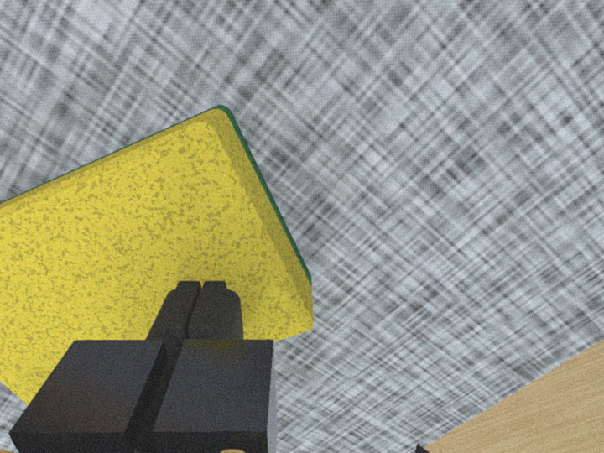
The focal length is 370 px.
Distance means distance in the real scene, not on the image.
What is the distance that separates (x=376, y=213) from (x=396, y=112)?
3.4cm

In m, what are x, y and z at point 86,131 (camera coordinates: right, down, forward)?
(-0.067, -0.030, 0.114)

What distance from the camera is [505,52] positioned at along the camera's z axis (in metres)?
0.10

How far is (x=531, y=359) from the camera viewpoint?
0.16 meters

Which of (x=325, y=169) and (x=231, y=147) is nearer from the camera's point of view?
(x=231, y=147)

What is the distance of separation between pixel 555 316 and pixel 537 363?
2.7 cm

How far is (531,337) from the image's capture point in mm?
154

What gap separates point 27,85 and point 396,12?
0.11 m

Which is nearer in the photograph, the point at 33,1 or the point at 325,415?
the point at 33,1

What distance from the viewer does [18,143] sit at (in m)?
0.12

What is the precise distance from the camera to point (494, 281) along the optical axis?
5.54 inches

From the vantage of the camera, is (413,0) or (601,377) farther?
(601,377)

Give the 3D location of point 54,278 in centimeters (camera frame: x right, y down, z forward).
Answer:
(-7.1, 1.5, 10.6)

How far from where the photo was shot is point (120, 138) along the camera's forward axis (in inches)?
4.54

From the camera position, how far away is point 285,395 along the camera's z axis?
6.69 inches

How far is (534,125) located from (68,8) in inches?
5.48

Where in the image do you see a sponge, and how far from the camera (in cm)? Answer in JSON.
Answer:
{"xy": [142, 246], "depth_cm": 10.1}

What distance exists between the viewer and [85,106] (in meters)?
0.11
